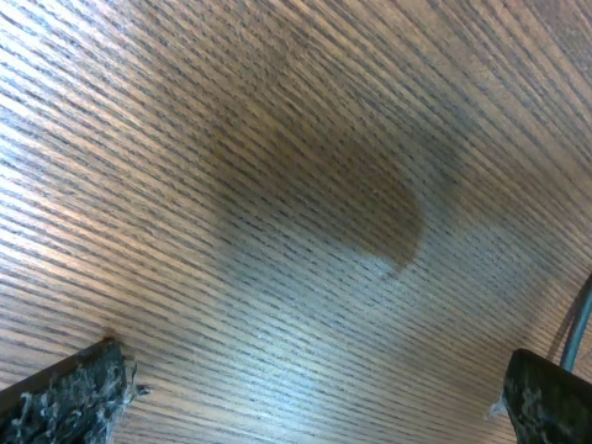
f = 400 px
Point x=88, y=210 sits 8 cm from the camera.
Of point x=444, y=329 and point x=133, y=82, the one farther from the camera is point x=444, y=329.
The range from the camera to point x=258, y=204 is 9 cm.
The distance between the lens and point x=135, y=70 is 7 cm.
The distance separating point x=133, y=82 and point x=88, y=210 is roughly 3 cm.
The distance separating point x=258, y=204 and point x=135, y=70 is roughly 3 cm.
Point x=258, y=190 lies at roughly 9 cm from the camera.
The distance from the camera to point x=163, y=175 is 8 cm.
